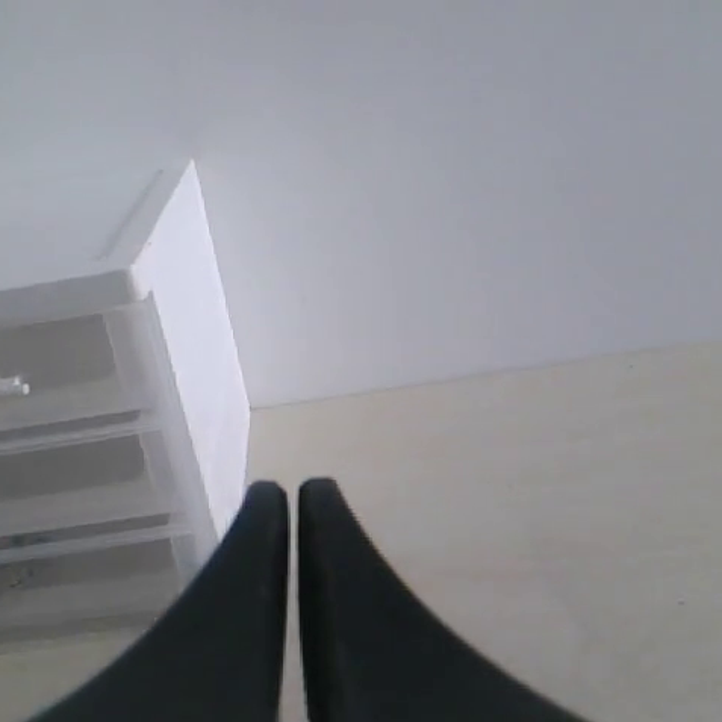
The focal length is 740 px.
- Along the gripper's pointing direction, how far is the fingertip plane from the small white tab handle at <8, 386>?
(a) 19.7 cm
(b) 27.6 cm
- (b)
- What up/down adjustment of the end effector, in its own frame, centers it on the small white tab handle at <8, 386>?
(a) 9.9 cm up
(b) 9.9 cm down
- (b)
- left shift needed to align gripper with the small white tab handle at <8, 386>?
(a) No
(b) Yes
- (b)
